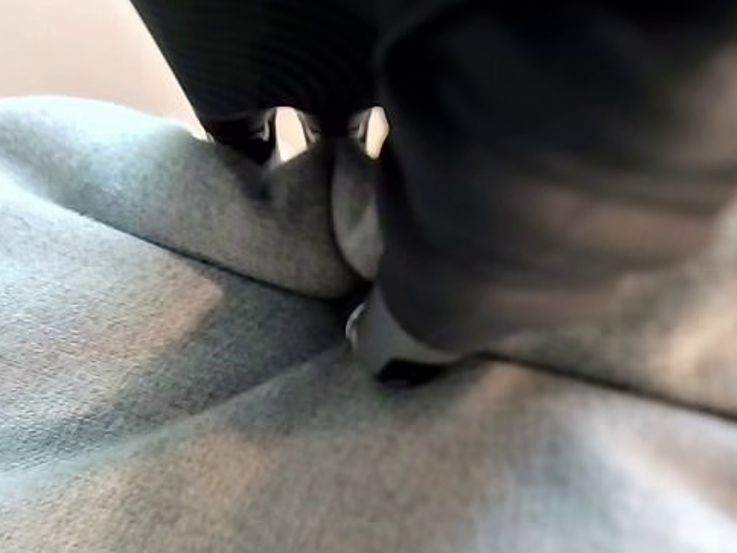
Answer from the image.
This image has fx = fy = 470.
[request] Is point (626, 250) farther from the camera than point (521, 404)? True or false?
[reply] false
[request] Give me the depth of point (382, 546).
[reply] 3.0 in
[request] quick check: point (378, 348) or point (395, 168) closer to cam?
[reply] point (395, 168)
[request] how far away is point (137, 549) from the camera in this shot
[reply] 3.2 in
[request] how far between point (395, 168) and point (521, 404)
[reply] 2.1 in
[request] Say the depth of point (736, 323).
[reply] 3.3 in
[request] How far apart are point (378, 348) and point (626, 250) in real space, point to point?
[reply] 1.8 in
